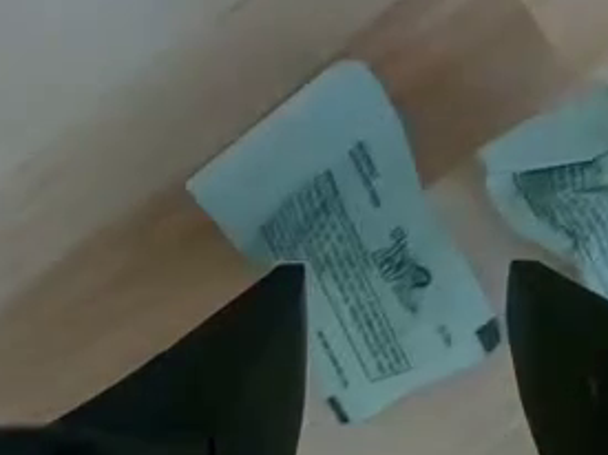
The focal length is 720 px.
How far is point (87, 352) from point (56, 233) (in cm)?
2.2

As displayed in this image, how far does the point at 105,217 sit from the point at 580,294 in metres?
0.074

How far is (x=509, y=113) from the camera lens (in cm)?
11.9

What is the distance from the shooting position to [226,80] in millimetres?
113

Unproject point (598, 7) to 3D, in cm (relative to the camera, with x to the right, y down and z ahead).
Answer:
(4.9, -3.6, 11.3)

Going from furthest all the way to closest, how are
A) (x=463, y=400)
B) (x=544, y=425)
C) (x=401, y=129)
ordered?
1. (x=463, y=400)
2. (x=401, y=129)
3. (x=544, y=425)

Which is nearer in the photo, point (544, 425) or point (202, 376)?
point (202, 376)

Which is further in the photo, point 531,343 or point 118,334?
point 118,334

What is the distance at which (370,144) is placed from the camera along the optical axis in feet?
0.373

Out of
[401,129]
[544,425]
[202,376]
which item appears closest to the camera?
[202,376]

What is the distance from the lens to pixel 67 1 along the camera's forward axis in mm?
107

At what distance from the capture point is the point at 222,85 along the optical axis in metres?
0.113

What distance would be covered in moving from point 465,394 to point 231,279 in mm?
49

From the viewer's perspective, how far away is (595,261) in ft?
0.395

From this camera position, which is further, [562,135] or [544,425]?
[562,135]

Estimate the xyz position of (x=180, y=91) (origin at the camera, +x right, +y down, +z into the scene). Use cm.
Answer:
(-1.9, -2.1, 11.3)

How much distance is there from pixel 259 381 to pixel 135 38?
62 mm

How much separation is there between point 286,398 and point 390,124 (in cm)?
4.8

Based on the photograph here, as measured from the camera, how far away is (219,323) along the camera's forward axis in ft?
0.273

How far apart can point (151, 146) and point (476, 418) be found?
0.257ft

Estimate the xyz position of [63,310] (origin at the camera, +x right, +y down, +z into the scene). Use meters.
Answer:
(-0.040, 0.014, 0.123)

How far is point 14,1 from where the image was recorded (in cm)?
10.7

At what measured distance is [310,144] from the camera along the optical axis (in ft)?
0.369
